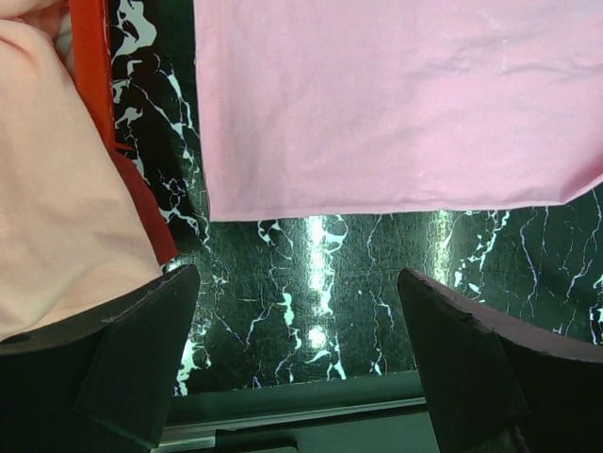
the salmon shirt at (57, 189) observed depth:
19 centimeters
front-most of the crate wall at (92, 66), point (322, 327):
the crate wall at (92, 66)
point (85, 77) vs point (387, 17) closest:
point (85, 77)
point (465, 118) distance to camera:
31 centimeters
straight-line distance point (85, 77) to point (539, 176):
36 centimeters
